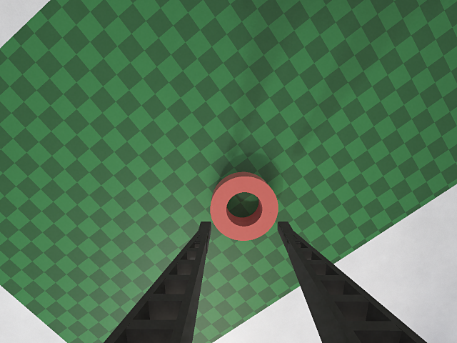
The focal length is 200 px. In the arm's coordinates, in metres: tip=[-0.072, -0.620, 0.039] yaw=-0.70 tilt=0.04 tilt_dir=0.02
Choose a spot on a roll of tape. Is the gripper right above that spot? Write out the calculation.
Roll of tape: pixel (250, 222)
Where the gripper would land: (239, 202)
Offset right in the picture ~ 0.010 m
Offset up in the picture ~ -0.014 m
Picture right, in the arm's axes = (cos(yaw), sin(yaw)) = (cos(-0.70), sin(-0.70)) = (0.765, -0.644)
Picture up, in the arm's axes = (-sin(yaw), cos(yaw)) = (0.644, 0.765)
Move = offset right * picture right + offset up * picture up = 0.010 * (0.765, -0.644) + (-0.014) * (0.644, 0.765) = (-0.001, -0.017) m
Target = tip + move = (-0.072, -0.620) + (-0.001, -0.017) = (-0.073, -0.637) m
Distance to move = sqrt((-0.001)**2 + (-0.017)**2) = 0.017 m
Lined up (within 0.02 m)? 0.017 < 0.02, so yes
